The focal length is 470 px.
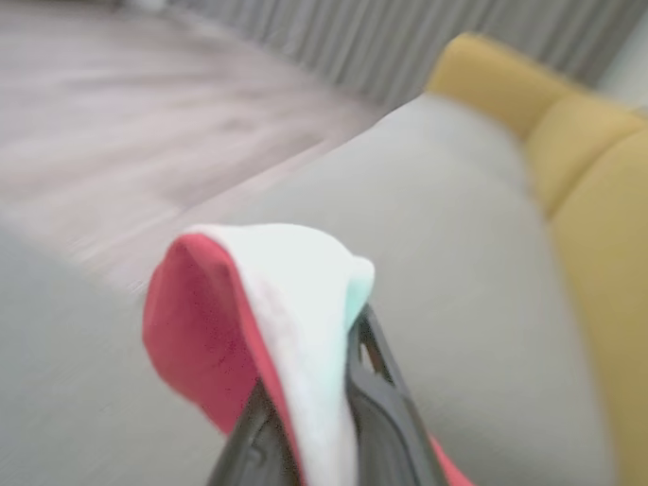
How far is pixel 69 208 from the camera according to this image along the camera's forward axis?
1.067m

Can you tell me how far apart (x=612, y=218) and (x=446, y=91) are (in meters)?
1.748

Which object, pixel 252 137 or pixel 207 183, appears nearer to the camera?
pixel 207 183

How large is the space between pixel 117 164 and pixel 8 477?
122.2cm

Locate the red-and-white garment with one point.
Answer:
(248,300)

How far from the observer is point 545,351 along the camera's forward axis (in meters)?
0.597

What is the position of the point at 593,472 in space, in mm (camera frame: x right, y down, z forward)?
(284, 241, 469)

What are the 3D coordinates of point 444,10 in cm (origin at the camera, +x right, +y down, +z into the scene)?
(78.2, -150.9, 315.6)

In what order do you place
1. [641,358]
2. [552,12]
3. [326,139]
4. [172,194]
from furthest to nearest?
[552,12] > [326,139] > [172,194] > [641,358]

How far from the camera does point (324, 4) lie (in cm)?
335.9

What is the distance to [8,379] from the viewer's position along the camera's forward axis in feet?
0.841

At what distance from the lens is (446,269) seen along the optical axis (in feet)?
2.136

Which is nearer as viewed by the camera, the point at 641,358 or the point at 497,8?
the point at 641,358

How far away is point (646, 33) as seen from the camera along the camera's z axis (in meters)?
2.628

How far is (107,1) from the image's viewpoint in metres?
2.811

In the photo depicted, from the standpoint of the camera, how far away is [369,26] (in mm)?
3325

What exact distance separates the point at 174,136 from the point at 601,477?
1.506 meters

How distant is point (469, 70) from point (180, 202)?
182.6 centimetres
